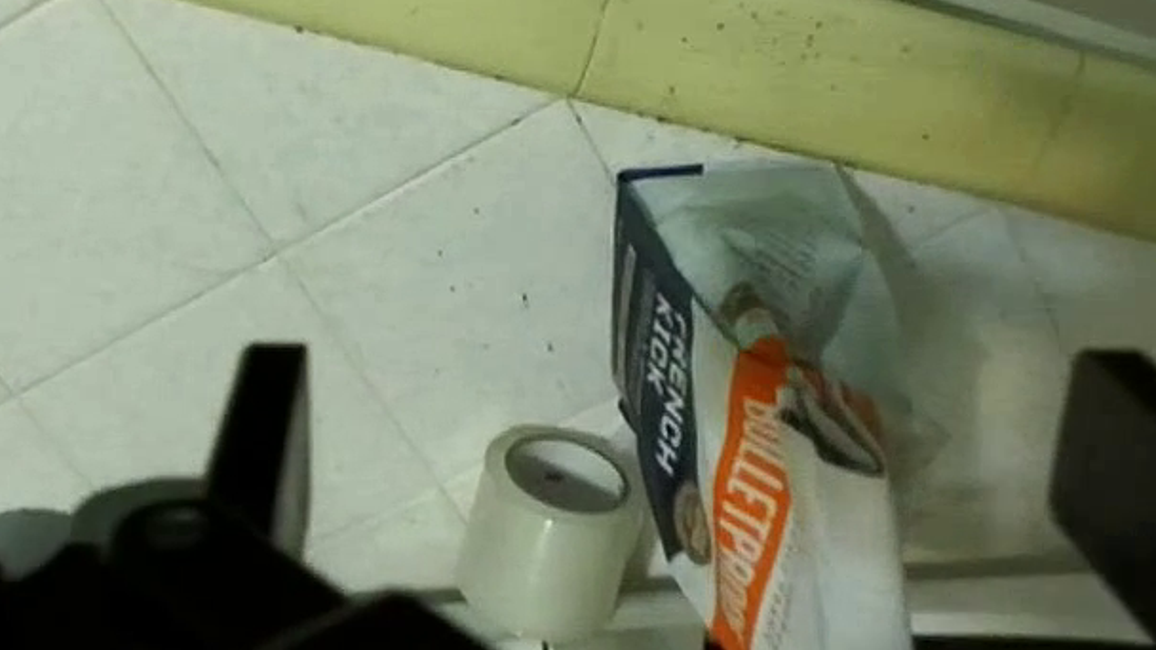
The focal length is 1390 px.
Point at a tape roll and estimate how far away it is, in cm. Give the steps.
Position in the image: (546, 535)
Edge pixels: (533, 641), (585, 431)
Apparent size = √((585 − 533)² + (641 − 431)²) = 216 px
Actual size ≈ 7.6 cm
Depth = focal length × actual size ÷ apparent size = 1390 × 7.6 ÷ 216 = 48.9 cm
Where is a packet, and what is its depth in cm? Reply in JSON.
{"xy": [767, 458], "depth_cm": 36.9}
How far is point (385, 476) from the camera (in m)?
0.51
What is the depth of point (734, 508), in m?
0.39
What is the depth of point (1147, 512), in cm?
14.0
